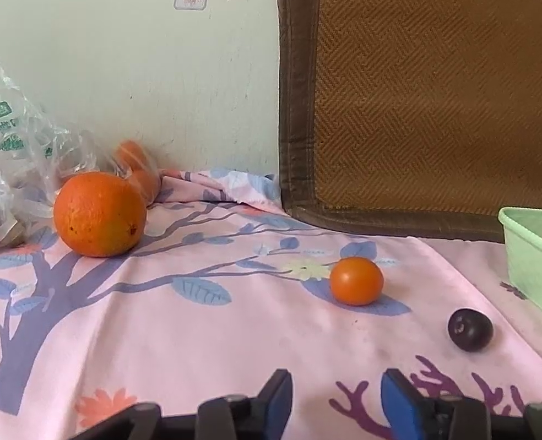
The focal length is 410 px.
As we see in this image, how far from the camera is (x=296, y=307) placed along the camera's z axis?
23.9 centimetres

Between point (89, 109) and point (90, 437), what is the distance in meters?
0.42

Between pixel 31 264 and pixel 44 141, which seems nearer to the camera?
pixel 31 264

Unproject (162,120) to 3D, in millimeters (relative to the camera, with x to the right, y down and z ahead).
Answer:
(-122, -111, 435)

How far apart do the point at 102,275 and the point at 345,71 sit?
1.009ft

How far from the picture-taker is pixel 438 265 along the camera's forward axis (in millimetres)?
298

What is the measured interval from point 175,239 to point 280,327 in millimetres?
143

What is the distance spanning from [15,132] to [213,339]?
29.5 cm

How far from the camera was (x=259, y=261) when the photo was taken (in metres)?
0.29

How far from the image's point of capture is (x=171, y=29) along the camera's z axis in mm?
397

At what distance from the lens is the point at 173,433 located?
91mm

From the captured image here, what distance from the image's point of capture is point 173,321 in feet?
0.71

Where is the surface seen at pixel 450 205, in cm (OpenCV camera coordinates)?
(20.4, -2.1, 43.9)

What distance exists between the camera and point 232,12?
394mm

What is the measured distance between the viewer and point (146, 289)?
248mm

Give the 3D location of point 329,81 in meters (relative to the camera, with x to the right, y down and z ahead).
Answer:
(0.057, -0.147, 0.415)

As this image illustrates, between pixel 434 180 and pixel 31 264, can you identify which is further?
pixel 434 180

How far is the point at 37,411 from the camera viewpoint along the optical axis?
0.15 m

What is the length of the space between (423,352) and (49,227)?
0.31 meters

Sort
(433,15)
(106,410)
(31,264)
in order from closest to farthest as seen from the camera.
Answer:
(106,410) → (31,264) → (433,15)

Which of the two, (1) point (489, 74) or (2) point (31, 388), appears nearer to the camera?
(2) point (31, 388)

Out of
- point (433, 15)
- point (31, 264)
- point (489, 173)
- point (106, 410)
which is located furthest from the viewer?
point (489, 173)

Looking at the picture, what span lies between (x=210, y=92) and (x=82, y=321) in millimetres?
292
